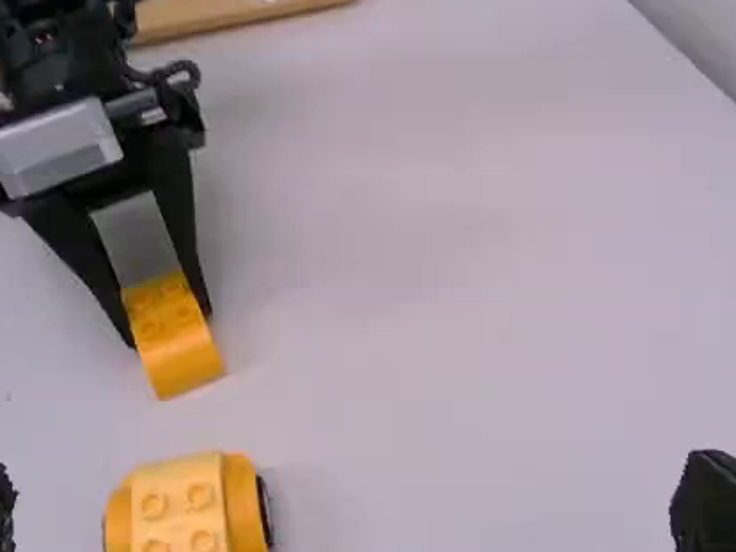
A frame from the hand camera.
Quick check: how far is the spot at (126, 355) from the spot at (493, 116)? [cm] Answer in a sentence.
Between the spot at (126, 355) and the spot at (493, 116), the distance is 25.8 cm.
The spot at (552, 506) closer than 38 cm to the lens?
Yep.
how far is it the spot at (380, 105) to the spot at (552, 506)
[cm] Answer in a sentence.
The 3D distance between the spot at (380, 105) and the spot at (552, 506) comes to 25.9 cm.
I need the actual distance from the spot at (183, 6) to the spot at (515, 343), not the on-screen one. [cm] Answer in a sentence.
Between the spot at (183, 6) and the spot at (515, 343), the distance is 35.4 cm.
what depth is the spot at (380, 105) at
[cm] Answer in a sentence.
Judging by eye, the spot at (380, 105) is 43.7 cm from the camera.
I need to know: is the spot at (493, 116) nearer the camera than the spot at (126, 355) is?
Nope.
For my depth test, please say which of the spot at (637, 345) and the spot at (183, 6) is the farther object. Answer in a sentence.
Between the spot at (637, 345) and the spot at (183, 6), the one lying at greater depth is the spot at (183, 6).
